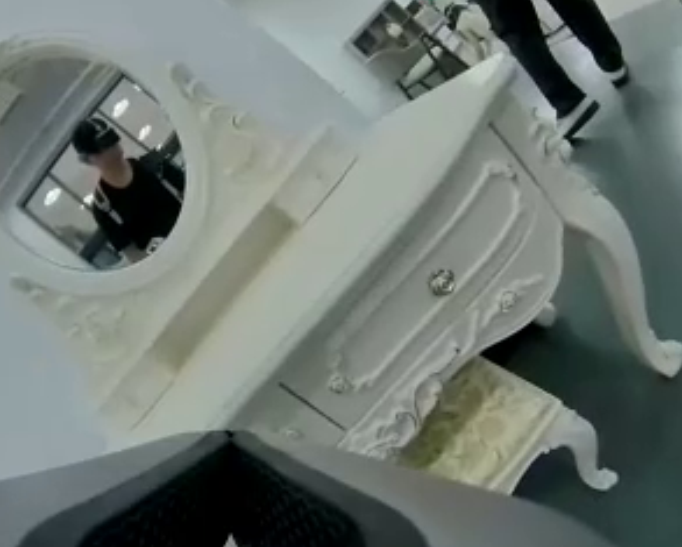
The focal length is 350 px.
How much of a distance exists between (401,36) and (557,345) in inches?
140.74

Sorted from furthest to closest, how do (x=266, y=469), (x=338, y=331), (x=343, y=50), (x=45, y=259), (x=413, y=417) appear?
(x=343, y=50)
(x=45, y=259)
(x=413, y=417)
(x=338, y=331)
(x=266, y=469)

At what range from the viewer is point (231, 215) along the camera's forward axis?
2.232 ft

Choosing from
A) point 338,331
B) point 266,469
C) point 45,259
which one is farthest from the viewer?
point 45,259

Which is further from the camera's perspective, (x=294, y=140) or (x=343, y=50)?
(x=343, y=50)

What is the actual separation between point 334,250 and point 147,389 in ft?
1.474

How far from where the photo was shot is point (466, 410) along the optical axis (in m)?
0.538

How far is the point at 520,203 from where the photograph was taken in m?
0.421

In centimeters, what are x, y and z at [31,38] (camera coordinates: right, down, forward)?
(-62.3, -51.6, 46.3)

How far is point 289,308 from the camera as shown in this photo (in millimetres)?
426

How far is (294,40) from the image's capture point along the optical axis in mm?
3135

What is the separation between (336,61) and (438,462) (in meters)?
3.671

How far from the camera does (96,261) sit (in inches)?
24.58

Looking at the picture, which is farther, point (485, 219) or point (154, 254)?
point (154, 254)

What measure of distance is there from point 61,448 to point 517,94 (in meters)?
1.142

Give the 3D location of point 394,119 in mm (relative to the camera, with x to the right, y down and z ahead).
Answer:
(106, -275, 626)

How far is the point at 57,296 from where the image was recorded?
0.584 m

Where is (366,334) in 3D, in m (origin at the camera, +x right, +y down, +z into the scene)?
(0.029, 0.067, 0.400)

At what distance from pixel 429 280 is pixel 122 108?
693 millimetres

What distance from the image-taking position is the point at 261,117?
2.241 ft

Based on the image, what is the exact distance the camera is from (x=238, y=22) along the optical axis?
63.7 centimetres

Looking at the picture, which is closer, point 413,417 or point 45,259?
point 413,417

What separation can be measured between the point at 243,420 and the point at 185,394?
19.2cm
